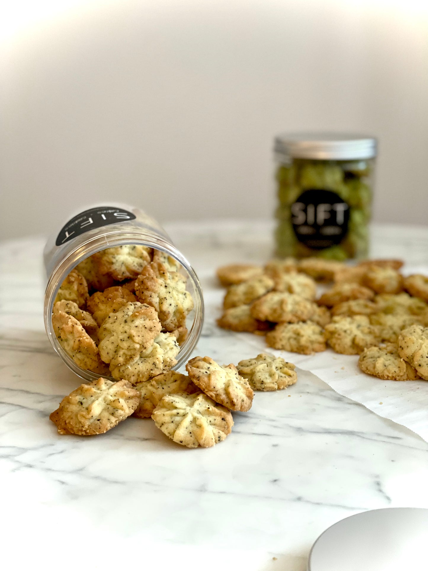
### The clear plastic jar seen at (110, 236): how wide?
~3.7 inches

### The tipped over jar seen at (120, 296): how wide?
~3.5 inches

